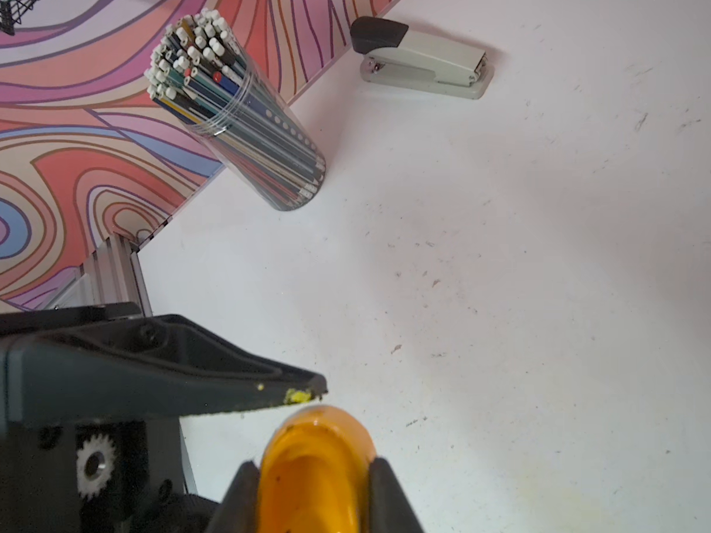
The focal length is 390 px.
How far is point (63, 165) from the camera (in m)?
0.512
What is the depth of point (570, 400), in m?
0.271
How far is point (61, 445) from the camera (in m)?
0.115
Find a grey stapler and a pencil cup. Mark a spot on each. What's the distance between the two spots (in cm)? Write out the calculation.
Grey stapler: pixel (409, 58), depth ≈ 40.1 cm
Pencil cup: pixel (257, 136), depth ≈ 36.7 cm
Offset across the image ≈ 17.2 cm
Depth offset = 40.1 - 36.7 = 3.4 cm
Total distance = √(offset across the image² + depth offset²) = √(17.2² + 3.4²) = 17.5 cm
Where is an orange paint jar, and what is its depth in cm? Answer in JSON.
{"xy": [311, 532], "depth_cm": 8.8}
